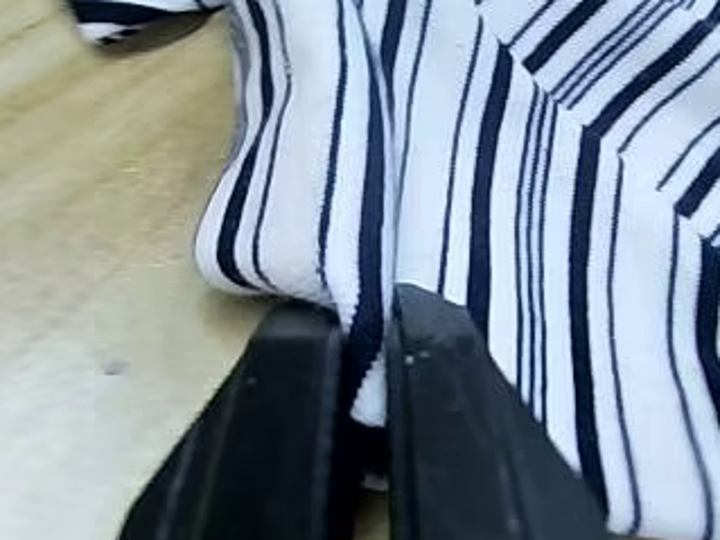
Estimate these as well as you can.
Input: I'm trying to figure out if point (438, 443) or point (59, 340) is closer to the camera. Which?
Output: point (438, 443)
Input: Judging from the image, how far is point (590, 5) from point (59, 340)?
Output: 115 millimetres
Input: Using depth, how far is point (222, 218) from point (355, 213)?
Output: 18 millimetres
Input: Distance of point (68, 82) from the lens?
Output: 117 millimetres
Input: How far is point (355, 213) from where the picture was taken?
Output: 91 millimetres
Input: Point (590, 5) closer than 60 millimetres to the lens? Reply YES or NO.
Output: NO
